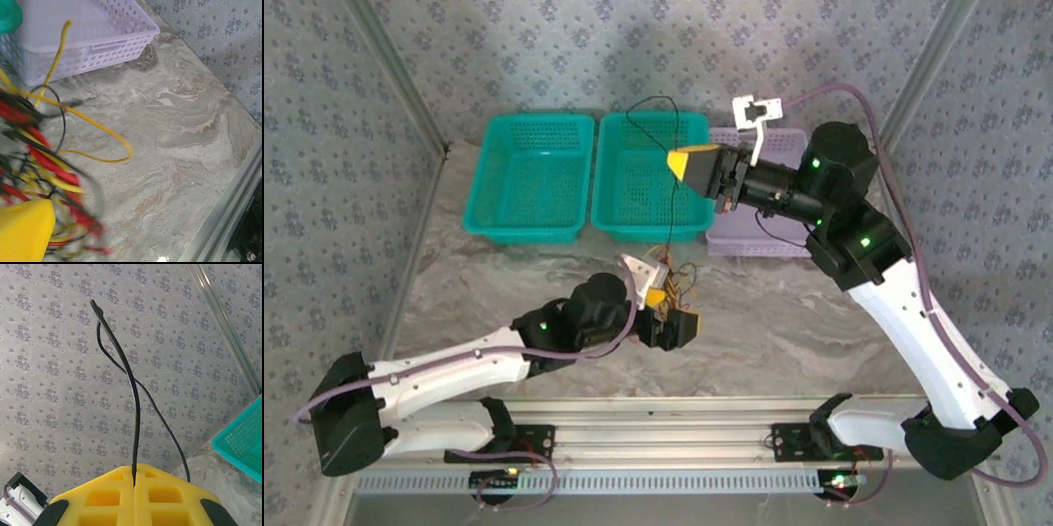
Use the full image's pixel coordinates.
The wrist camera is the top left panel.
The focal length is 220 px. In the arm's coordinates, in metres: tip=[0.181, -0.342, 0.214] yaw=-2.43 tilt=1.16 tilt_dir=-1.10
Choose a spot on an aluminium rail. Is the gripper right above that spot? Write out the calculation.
Aluminium rail: at (237, 191)
Spot straight below the gripper: (75, 258)
Error right in the picture ~ 0.271 m
Error up in the picture ~ 0.126 m
Picture right, in the arm's axes = (cos(yaw), sin(yaw)) = (cos(-2.43), sin(-2.43)) = (-0.757, -0.653)
Picture up, in the arm's axes = (-sin(yaw), cos(yaw)) = (0.653, -0.757)
Move = error right * picture right + error up * picture up = 0.271 * (-0.757, -0.653) + 0.126 * (0.653, -0.757) = (-0.123, -0.272) m
Goal = tip + move = (0.181, -0.342) + (-0.123, -0.272) = (0.058, -0.614) m
Length of the move = sqrt((-0.123)**2 + (-0.272)**2) = 0.299 m
Lined up (within 0.02 m)? 0.299 >= 0.02, so no
